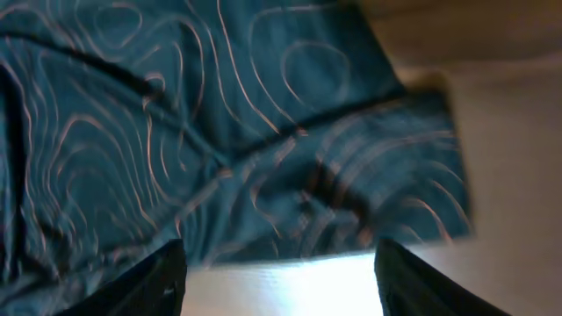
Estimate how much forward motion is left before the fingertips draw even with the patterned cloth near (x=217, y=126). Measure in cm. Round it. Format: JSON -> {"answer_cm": 13}
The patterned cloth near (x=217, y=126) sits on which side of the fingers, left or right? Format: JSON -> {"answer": "left"}
